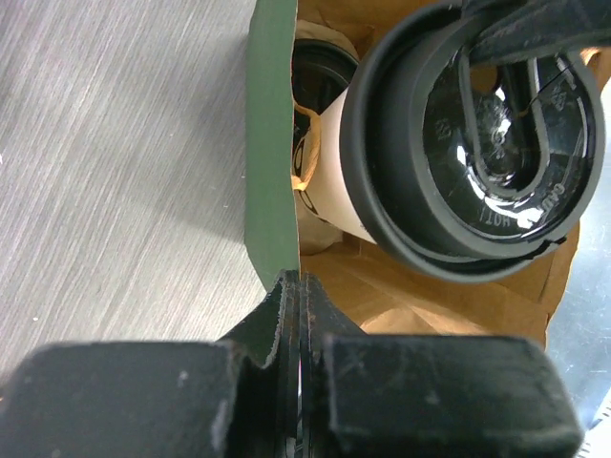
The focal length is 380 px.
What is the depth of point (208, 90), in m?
0.36
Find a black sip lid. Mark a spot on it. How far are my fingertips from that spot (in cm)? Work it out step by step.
Where the fingertips would meet: pixel (297, 276), depth ~ 14.9 cm
Black sip lid: pixel (470, 180), depth ~ 10.5 cm
Ahead = object depth - fingertip depth = 10.5 - 14.9 = -4.4 cm
Right of the fingertips ~ 4.9 cm
Down from the fingertips ~ -3.2 cm
Total distance = sqrt(ahead**2 + right**2 + down**2) = sqrt((-4.4)**2 + 4.9**2 + (-3.2)**2) = 7.3 cm
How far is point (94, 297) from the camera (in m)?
0.36
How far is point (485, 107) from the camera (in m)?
0.11
